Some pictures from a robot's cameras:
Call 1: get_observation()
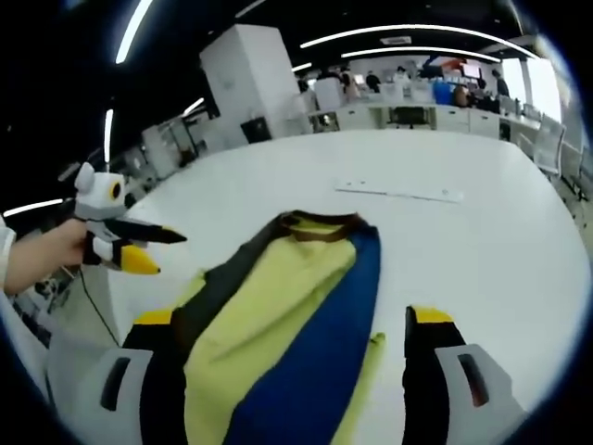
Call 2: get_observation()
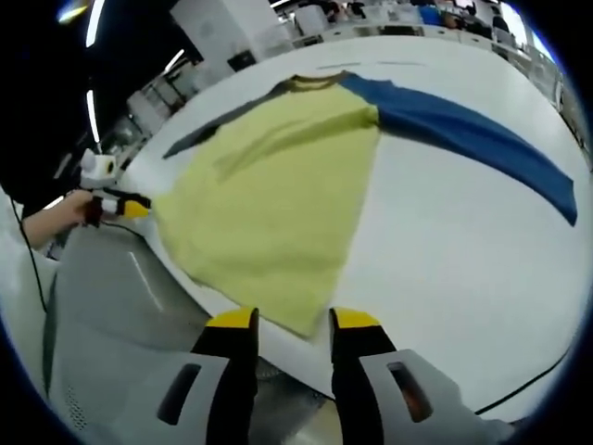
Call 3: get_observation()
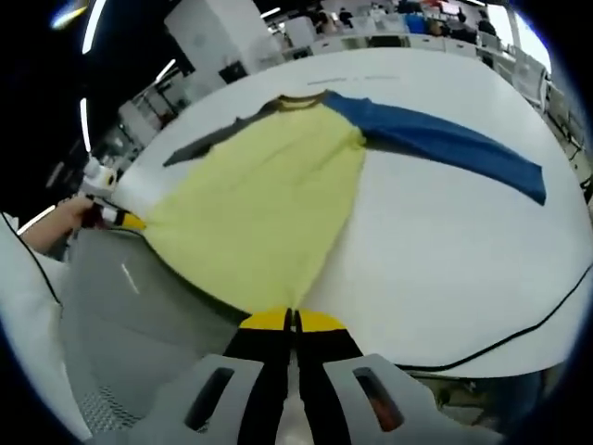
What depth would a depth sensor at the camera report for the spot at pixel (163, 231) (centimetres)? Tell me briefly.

It's roughly 28.0 cm from the lens.

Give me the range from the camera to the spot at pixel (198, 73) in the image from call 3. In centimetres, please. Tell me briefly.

Its depth is about 237.4 cm.

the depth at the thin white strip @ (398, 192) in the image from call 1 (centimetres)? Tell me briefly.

Its depth is about 37.3 cm.

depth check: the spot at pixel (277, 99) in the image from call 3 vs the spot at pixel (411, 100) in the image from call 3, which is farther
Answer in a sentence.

The spot at pixel (277, 99) in the image from call 3, it's more distant.

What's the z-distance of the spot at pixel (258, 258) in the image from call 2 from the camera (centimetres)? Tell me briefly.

It's about 16.6 cm away.

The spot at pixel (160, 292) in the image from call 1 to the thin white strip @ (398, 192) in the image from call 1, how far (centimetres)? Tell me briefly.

I get 55.2 cm.

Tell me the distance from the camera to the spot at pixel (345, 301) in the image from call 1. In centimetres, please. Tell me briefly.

20.7 cm or so.

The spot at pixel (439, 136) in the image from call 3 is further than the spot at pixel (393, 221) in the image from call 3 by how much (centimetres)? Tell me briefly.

2.6 cm behind.

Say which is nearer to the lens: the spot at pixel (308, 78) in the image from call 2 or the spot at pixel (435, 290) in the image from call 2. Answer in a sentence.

The spot at pixel (435, 290) in the image from call 2 is nearer the lens.

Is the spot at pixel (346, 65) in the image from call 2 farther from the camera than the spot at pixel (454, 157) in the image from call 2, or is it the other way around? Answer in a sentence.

The more distant is the spot at pixel (346, 65) in the image from call 2.

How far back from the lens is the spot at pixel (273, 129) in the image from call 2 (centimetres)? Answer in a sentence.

The camera is 27.9 cm from the spot at pixel (273, 129) in the image from call 2.

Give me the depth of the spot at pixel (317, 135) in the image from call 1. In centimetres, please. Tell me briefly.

About 99.2 cm from the camera.

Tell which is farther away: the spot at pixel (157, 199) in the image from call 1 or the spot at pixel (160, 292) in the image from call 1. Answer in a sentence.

The spot at pixel (157, 199) in the image from call 1 is deeper.

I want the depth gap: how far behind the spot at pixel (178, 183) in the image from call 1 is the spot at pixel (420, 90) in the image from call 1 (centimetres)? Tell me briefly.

About 22.7 cm further away.

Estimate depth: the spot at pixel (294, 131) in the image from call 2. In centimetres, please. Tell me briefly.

Estimated at 24.2 cm.

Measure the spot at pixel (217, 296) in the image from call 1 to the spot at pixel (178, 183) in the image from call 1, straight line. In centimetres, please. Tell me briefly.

Around 123.6 cm, point to point.

